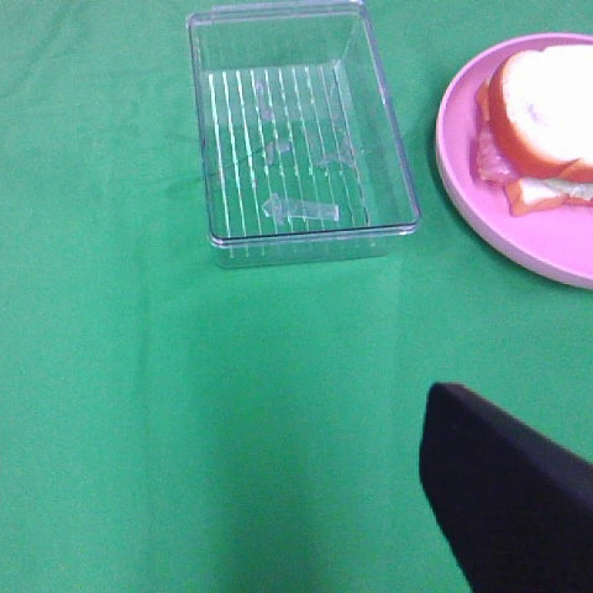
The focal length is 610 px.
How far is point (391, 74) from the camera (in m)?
0.488
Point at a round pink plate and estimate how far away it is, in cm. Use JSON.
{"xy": [559, 243], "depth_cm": 42.3}
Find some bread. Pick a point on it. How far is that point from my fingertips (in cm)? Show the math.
Where the fingertips would meet: at (205, 429), depth ≈ 12.1 cm
Bread: at (542, 114), depth ≈ 41.2 cm
Forward = object depth − fingertip depth = 41.2 − 12.1 = 29.1 cm
Right of the fingertips ≈ 22.5 cm
Down from the fingertips ≈ -13.6 cm
Distance = √(forward² + right² + down²) = √(29.1² + 22.5² + (-13.6)²) = 39.2 cm
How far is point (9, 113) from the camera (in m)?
0.473
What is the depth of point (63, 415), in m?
0.380
